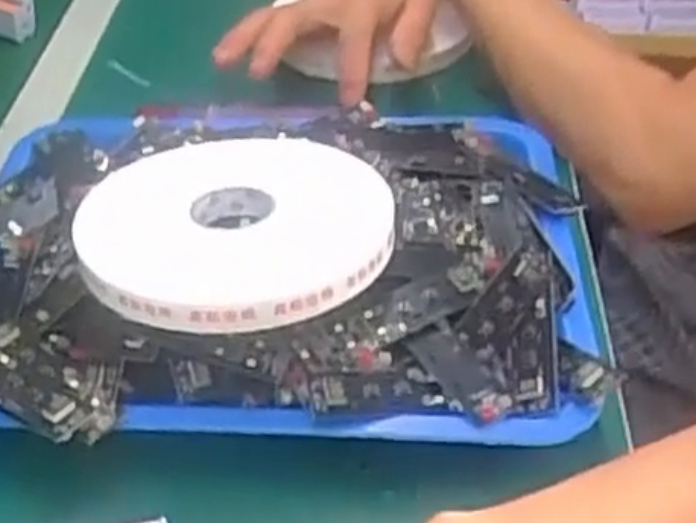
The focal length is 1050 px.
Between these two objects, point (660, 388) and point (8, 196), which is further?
point (660, 388)

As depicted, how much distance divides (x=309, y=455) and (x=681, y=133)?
1.024 feet

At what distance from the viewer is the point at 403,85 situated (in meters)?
0.757

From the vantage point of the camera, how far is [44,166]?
62.6 cm

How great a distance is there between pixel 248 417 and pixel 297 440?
0.024 meters

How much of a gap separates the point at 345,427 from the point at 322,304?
55 mm

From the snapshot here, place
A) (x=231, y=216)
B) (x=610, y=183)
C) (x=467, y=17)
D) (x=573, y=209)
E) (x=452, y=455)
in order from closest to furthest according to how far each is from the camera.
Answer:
1. (x=452, y=455)
2. (x=231, y=216)
3. (x=573, y=209)
4. (x=610, y=183)
5. (x=467, y=17)

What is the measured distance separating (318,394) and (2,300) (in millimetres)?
174

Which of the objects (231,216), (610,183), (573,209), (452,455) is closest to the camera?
(452,455)

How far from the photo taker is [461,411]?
1.550 feet

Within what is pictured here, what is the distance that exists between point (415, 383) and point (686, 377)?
1.383 ft

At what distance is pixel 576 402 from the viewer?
478 millimetres

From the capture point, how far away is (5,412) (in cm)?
46.8

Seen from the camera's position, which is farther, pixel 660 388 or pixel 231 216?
pixel 660 388

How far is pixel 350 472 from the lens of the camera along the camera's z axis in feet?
1.563

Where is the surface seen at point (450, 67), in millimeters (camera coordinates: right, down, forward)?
(75, -143, 779)

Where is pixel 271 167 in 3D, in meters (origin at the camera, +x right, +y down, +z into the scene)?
(-0.040, -0.048, 0.536)

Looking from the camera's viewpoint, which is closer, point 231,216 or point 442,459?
point 442,459

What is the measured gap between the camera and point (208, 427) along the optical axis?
468 millimetres

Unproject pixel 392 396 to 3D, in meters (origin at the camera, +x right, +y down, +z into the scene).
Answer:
(0.020, 0.060, 0.477)

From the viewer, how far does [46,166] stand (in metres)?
0.624

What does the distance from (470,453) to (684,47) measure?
3.572ft

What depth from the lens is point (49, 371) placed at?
1.583 feet
